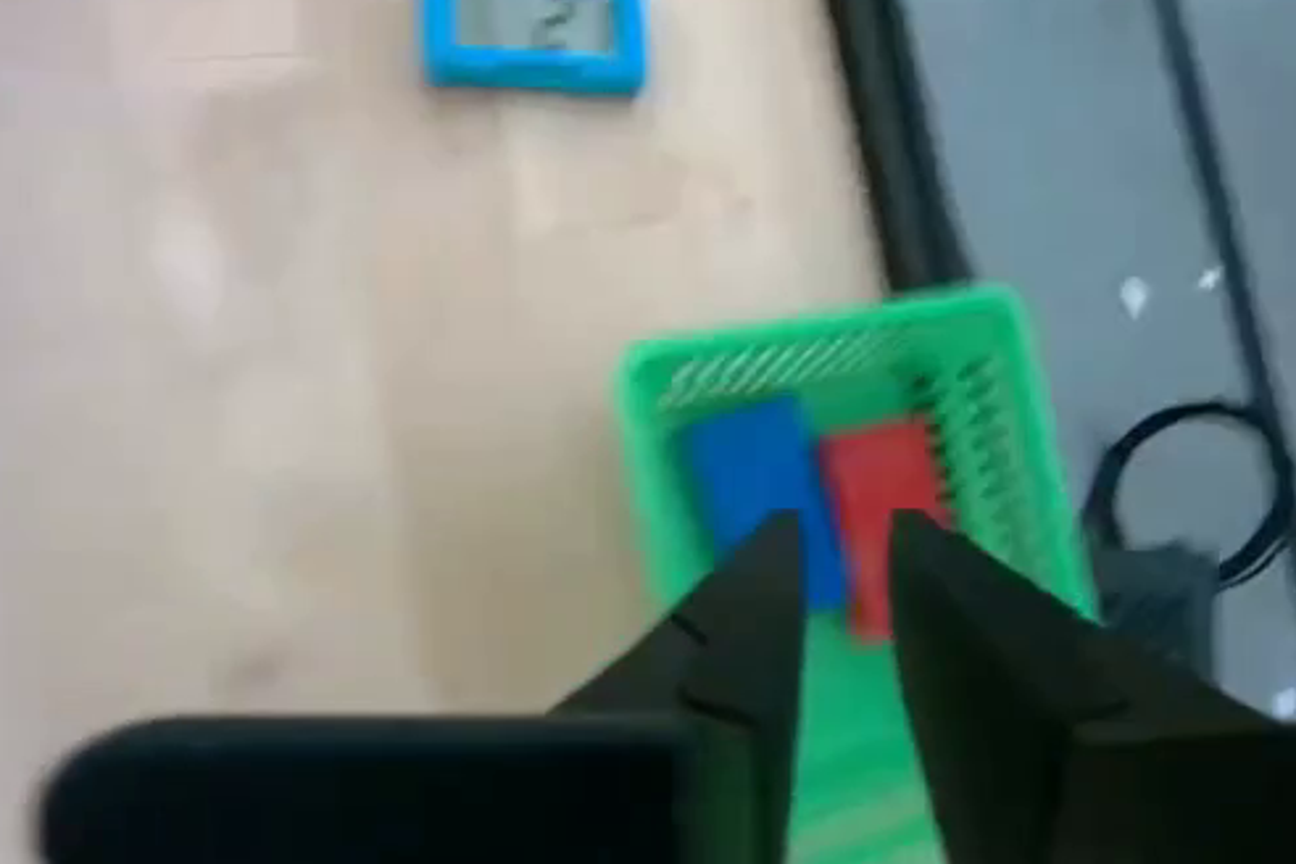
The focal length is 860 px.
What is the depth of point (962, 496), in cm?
26.1
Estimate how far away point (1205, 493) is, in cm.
126.1
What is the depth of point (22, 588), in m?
0.20
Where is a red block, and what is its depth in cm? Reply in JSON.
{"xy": [881, 472], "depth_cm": 25.2}
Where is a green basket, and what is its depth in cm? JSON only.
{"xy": [928, 354], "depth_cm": 26.1}
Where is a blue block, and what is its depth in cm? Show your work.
Pixel: (752, 462)
Endpoints: (706, 529), (826, 497)
Size in pixels = √((826 - 706)² + (529 - 497)²) = 124 px
Actual size ≈ 3.6 cm
Depth = focal length × actual size / size in pixels = 860 × 3.6 / 124 = 25.0 cm
